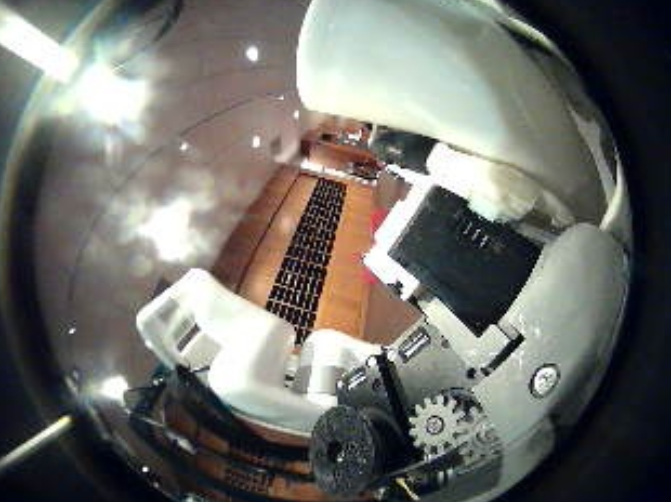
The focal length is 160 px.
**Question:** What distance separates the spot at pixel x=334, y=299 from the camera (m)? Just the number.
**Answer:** 2.93

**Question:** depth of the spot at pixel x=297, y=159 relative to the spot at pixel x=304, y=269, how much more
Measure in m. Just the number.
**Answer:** 1.67

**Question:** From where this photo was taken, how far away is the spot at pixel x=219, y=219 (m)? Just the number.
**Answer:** 2.64

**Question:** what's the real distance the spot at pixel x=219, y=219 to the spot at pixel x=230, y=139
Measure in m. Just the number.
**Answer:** 1.46

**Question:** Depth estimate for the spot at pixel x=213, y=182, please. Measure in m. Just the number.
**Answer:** 2.17

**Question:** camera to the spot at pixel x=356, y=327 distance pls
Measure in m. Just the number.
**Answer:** 2.74

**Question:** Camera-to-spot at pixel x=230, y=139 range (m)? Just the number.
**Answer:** 2.11

